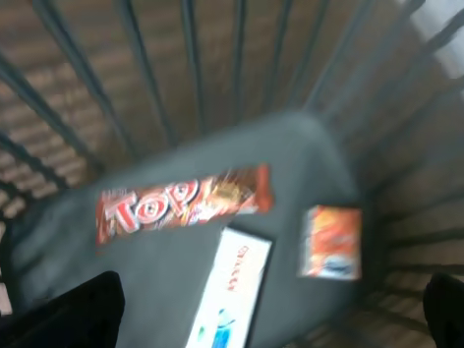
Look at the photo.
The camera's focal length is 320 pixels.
1. For the orange packet at 332,241 to have a smaller x coordinate than the red Top bar at 185,203, which way must the x-axis increase across the image: right or left?
Left
2. If the robot turns its camera a little to the left, does the grey basket at 150,59 move toward the middle of the view?
Yes
3. Suppose the image were accidentally flipped horizontally. Would the orange packet at 332,241 then show up to the left or right of the red Top bar at 185,203?
Left
